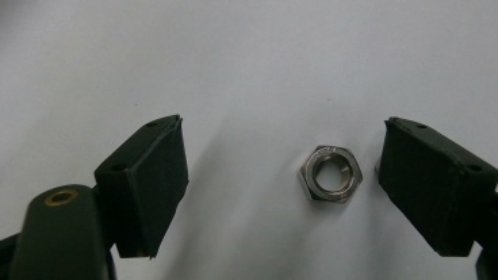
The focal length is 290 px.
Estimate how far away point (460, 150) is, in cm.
8.0
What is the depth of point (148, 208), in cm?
7.9
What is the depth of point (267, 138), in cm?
12.1
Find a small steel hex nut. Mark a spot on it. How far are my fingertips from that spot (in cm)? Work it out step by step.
Where the fingertips would meet: at (279, 149), depth ≈ 10.8 cm
Small steel hex nut: at (337, 154), depth ≈ 10.9 cm
Forward = object depth − fingertip depth = 10.9 − 10.8 = 0.1 cm
Right of the fingertips ≈ 2.2 cm
Down from the fingertips ≈ 0.2 cm
Straight-line distance = √(forward² + right² + down²) = √(0.1² + 2.2² + 0.2²) = 2.2 cm
